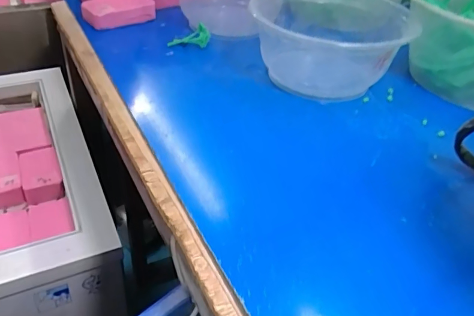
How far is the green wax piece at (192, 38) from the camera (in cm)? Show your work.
Opposite edges: (169, 47), (204, 25)
Real size ≈ 4.2 cm
Apparent size = sqrt((204 - 169)^2 + (47 - 25)^2) = 41 px
Focal length ≈ 420 px
Depth = focal length * real size / apparent size = 420 * 4.2 / 41 = 43.0 cm
